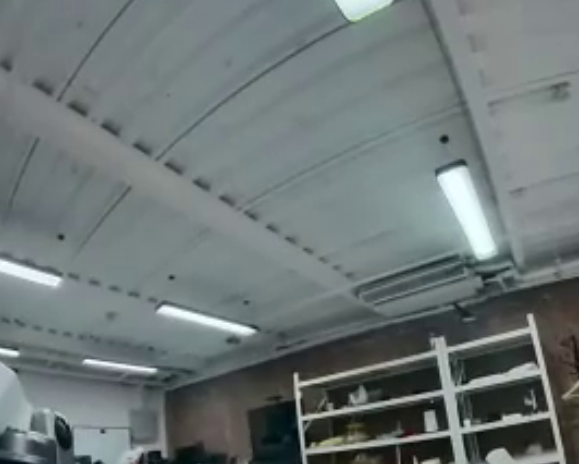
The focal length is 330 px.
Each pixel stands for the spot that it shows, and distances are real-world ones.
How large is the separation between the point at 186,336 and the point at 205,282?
1.812m

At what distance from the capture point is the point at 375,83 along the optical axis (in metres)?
1.853

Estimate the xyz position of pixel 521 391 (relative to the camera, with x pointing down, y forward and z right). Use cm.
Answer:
(157.2, 252.2, 228.4)

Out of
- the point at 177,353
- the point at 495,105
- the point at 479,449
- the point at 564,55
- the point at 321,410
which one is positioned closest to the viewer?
the point at 564,55

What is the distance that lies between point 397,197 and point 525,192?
1.087 metres

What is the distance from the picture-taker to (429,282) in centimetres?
329.2

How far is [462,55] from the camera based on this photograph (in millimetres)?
1409

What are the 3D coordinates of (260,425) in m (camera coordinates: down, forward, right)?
(2.650, 4.441, -0.603)

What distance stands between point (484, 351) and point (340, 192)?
222.7 centimetres

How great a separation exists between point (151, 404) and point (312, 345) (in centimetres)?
333.0

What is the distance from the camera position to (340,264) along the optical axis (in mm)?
3534

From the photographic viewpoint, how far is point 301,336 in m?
4.950

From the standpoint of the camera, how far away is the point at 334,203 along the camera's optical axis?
2.730 m

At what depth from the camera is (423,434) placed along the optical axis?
277.6 cm

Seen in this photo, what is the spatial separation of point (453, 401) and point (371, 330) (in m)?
1.758

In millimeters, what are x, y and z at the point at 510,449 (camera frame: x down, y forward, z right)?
(2195, 2336, 2108)

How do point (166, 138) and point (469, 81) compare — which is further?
point (166, 138)

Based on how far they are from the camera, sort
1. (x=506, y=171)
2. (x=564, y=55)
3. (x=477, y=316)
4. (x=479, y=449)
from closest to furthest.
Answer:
1. (x=564, y=55)
2. (x=506, y=171)
3. (x=479, y=449)
4. (x=477, y=316)

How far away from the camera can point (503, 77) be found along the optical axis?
1623 millimetres

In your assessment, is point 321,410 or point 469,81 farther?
point 321,410

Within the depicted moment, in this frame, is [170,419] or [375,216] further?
[170,419]

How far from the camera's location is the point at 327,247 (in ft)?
10.701

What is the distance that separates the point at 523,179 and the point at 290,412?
3950 millimetres
